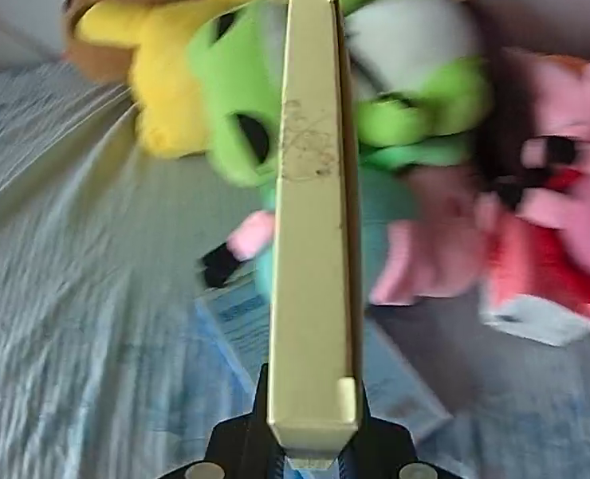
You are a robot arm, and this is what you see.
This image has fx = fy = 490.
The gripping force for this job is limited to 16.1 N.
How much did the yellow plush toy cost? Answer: Can't tell from the photo.
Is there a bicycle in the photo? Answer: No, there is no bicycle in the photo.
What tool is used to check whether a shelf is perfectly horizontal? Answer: A spirit level.
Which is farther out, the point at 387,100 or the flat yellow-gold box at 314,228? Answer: the point at 387,100
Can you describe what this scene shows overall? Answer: A black gripper holds a long, narrow yellowish box upright in front of the camera. Behind it, blurry plush toys in yellow, green, teal and pink lie on a pale cloth surface. A light blue box-like item and a red and white box are also lying there.
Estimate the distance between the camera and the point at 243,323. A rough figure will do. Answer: 0.34 metres
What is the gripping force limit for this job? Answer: The gripping force limit is 16.1 N.
